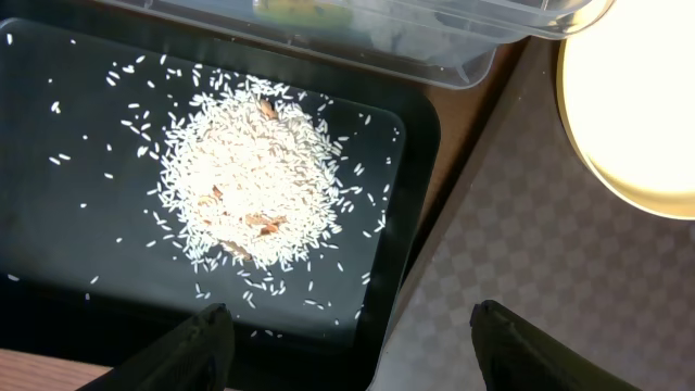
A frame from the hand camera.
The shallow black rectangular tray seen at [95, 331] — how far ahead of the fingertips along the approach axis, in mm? 88
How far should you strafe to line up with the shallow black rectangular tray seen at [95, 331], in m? left: 0.160
